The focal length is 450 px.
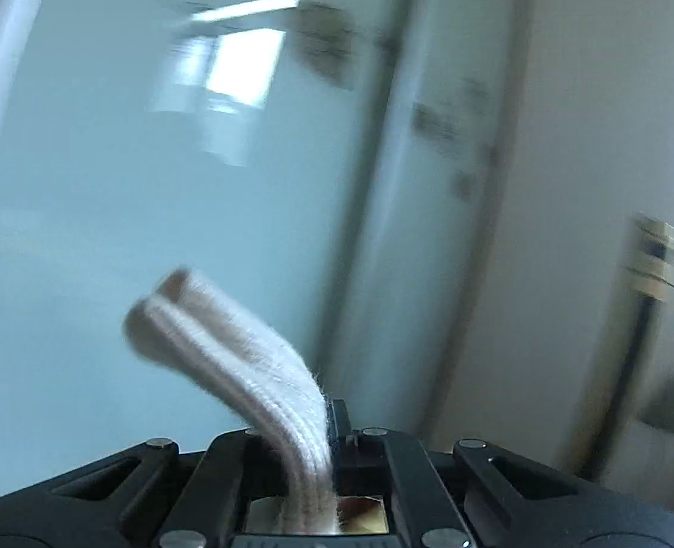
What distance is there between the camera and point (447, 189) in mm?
1154

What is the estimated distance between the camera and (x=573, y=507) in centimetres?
6.1

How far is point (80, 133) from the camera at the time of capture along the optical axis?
0.404 meters

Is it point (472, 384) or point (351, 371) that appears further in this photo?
point (472, 384)

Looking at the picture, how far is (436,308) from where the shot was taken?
1315mm

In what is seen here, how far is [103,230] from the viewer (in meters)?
0.459

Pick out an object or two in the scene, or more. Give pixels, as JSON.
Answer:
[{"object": "garment", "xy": [224, 342]}]

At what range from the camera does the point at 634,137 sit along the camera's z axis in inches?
49.21

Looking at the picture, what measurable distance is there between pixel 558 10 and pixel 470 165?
2.844 feet

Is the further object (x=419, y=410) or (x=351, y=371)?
(x=419, y=410)

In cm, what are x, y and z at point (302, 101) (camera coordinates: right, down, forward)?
(-5.2, -27.5, 67.4)

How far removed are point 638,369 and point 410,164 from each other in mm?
707

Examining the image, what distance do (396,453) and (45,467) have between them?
0.555m

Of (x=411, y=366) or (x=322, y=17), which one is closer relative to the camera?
(x=322, y=17)

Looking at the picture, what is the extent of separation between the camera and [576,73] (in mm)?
1352

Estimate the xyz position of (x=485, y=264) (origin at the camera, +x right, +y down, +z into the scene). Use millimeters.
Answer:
(525, -38, 1526)

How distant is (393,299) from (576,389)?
788 millimetres

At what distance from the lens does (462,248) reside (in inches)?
53.86
